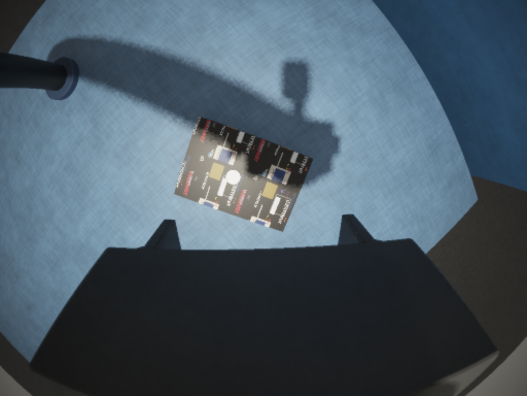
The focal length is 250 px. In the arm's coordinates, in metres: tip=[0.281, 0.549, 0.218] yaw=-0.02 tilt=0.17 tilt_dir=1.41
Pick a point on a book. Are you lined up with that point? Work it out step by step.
Book: pixel (256, 167)
Going straight down, the gripper lands at: (252, 163)
Gap right in the image ≈ 0.007 m
Gap up in the image ≈ -0.007 m
Image right, in the arm's axes = (cos(yaw), sin(yaw)) = (cos(-0.02), sin(-0.02)) = (1.000, -0.020)
Image up, in the arm's axes = (-sin(yaw), cos(yaw)) = (0.020, 1.000)
Move = gap right · image right + gap up · image up = 0.007 · (1.000, -0.020) + (-0.007) · (0.020, 1.000) = (0.007, -0.007) m
Goal = tip + move = (0.281, 0.549) + (0.007, -0.007) = (0.288, 0.542) m
Length of the move = √(0.007² + (-0.007)²) = 0.010 m
Lined up (within 0.02 m)? 0.010 < 0.02, so yes
